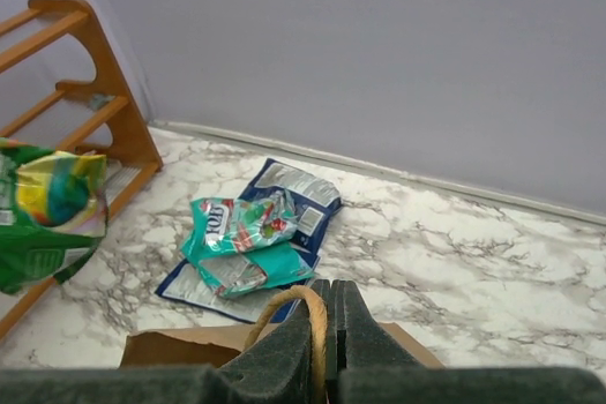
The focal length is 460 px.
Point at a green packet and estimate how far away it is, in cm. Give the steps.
Location: (44, 206)
Endpoints: (44, 148), (44, 278)
Span in pixels = 278 - 148 = 130 px
True span ≈ 9.7 cm
Depth = focal length · true span / span in pixels = 460 · 9.7 / 130 = 34.3 cm
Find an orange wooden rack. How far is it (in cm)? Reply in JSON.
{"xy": [132, 148], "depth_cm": 81.3}
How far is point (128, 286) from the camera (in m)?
0.659
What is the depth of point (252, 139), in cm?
90.4
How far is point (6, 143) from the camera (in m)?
0.315
